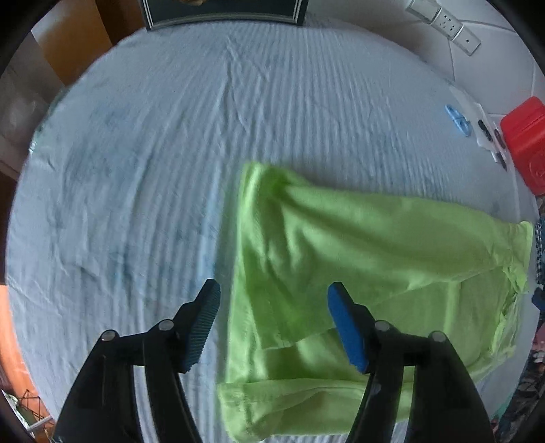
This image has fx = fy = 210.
Query: Distance, the pale blue striped sheet at (153, 153) to the lime-green shirt at (358, 258)?
A. 18.7 centimetres
B. 33.0 centimetres
Result: A. 18.7 centimetres
Query: How far into the scene is the surface at (356, 284), counting from the camera?
A. 54.1 centimetres
B. 14.0 centimetres
C. 27.6 centimetres
Result: B. 14.0 centimetres
Query: Compute the depth of the pale blue striped sheet at (153, 153) in camera coordinates.
A. 15.2 centimetres
B. 22.4 centimetres
Result: A. 15.2 centimetres
Query: What's the range from the camera to the lime-green shirt at (358, 258)?
A. 14.0 centimetres
B. 27.3 centimetres
Result: A. 14.0 centimetres
Query: How far does the camera sit from the surface at (103, 188)?
A. 24.7 centimetres
B. 8.1 centimetres
C. 14.2 centimetres
D. 4.7 centimetres
Result: C. 14.2 centimetres
